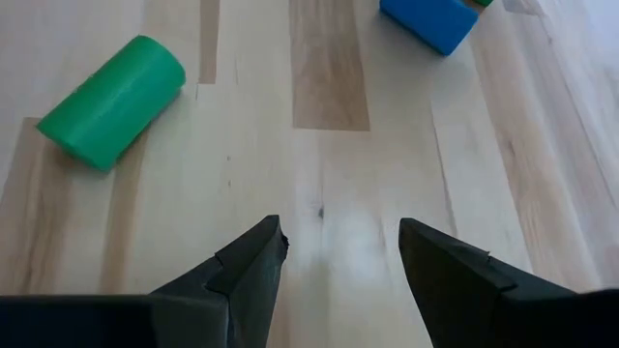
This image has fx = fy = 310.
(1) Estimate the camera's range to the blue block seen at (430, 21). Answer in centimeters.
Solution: Roughly 19.9 centimeters from the viewpoint.
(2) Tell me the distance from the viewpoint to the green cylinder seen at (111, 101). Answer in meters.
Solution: That's 0.135 meters.
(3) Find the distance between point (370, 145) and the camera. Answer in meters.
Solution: Roughly 0.183 meters.
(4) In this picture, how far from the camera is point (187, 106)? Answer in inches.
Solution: Approximately 6.6 inches.
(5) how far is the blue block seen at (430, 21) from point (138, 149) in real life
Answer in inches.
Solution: Somewhere around 7.4 inches.
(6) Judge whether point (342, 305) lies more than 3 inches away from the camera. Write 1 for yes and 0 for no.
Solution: 1
